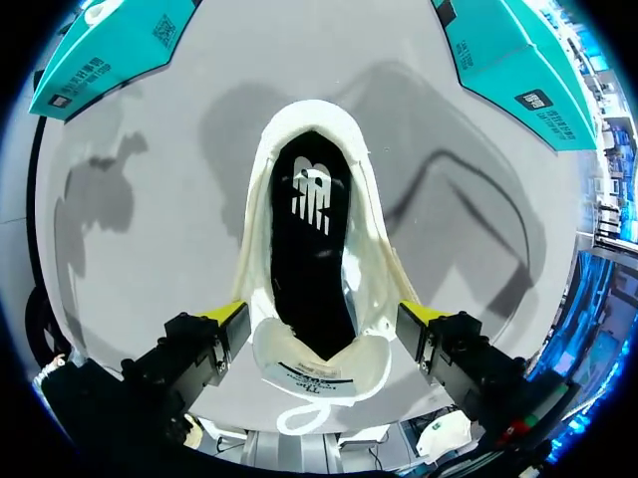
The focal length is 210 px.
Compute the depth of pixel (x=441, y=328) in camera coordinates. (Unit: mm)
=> 68 millimeters.
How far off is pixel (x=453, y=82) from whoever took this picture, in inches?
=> 7.6 inches.
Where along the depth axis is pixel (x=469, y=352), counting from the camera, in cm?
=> 5.1 centimeters.
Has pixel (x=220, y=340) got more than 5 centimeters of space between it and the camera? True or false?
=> True.
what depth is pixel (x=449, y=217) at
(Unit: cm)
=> 21.8 centimeters.
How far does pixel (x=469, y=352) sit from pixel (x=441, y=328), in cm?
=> 1.8 centimeters.
